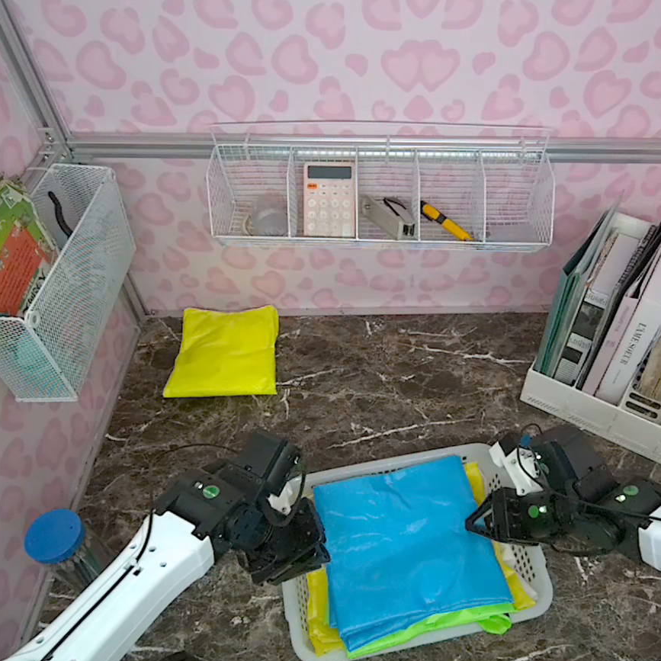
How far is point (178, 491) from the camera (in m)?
0.547
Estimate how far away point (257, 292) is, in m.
1.235
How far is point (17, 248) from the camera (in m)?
0.774
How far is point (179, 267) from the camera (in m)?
1.187
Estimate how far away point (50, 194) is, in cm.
89.3
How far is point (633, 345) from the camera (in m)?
0.943
